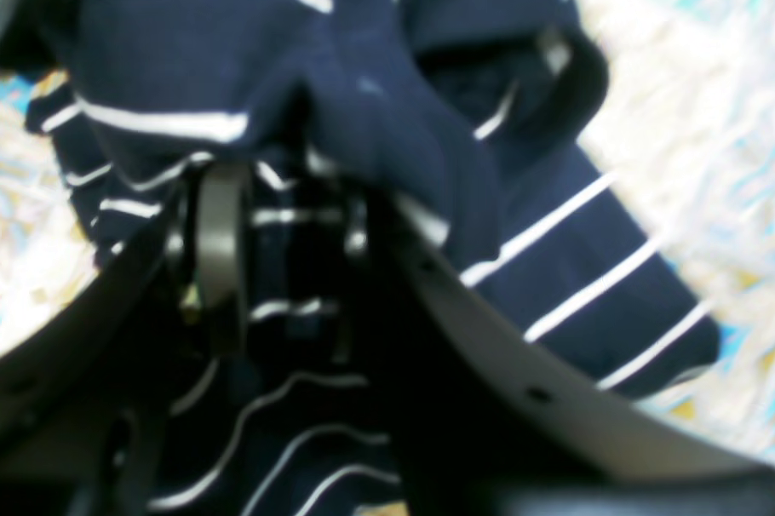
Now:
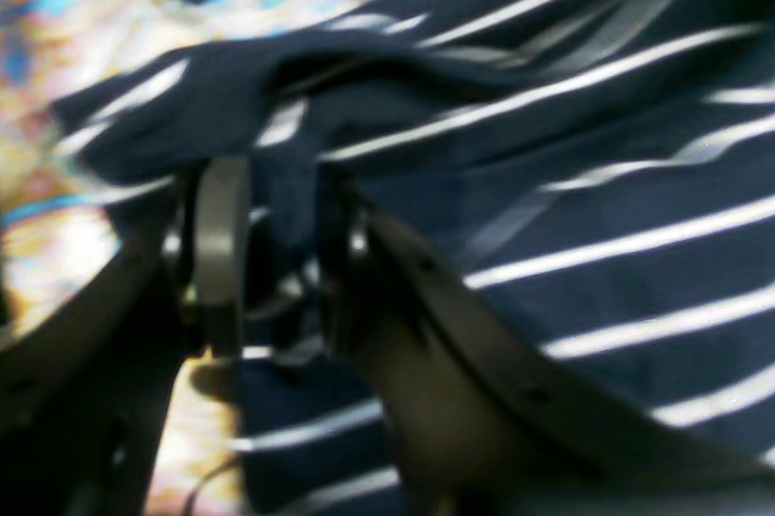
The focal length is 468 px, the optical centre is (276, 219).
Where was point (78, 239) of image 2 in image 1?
out of view
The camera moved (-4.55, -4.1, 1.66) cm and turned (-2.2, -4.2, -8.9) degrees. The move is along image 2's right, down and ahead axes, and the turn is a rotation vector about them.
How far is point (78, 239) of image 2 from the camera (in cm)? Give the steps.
In image 1: out of view, so can't triangulate
Estimated depth: about 19.1 cm
